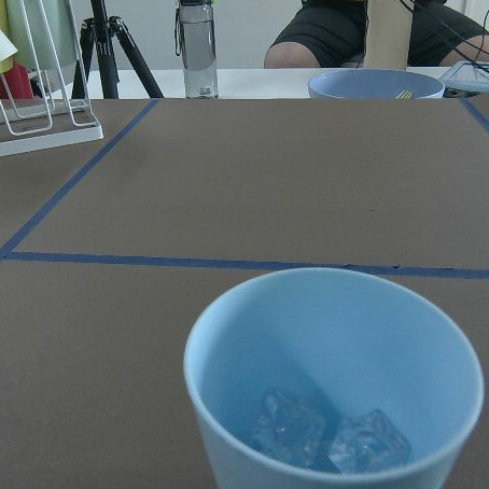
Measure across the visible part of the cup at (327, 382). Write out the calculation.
True span ≈ 8.1 cm
Edge pixels: (186, 382), (483, 382)
Apparent span = 483 − 186 = 297 px
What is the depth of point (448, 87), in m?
1.017
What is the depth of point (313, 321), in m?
0.170
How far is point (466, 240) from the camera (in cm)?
34.6
